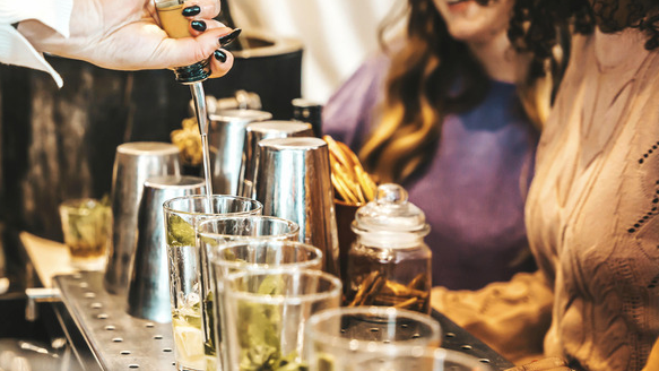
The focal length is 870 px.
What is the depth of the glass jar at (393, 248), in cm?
110.4
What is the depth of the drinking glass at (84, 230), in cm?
176.8
